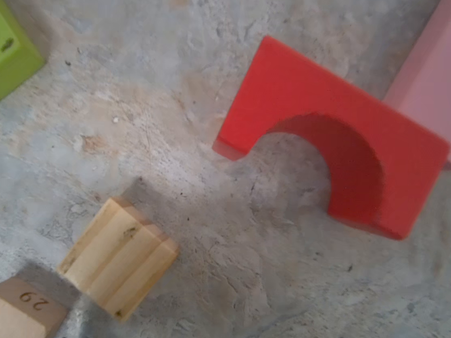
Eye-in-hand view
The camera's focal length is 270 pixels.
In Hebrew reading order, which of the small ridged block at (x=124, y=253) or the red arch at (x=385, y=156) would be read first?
the red arch
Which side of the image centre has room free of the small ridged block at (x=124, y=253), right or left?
right
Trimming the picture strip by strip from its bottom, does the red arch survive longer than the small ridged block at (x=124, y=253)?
yes
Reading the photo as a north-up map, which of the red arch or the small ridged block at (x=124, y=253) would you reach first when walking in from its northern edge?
the red arch
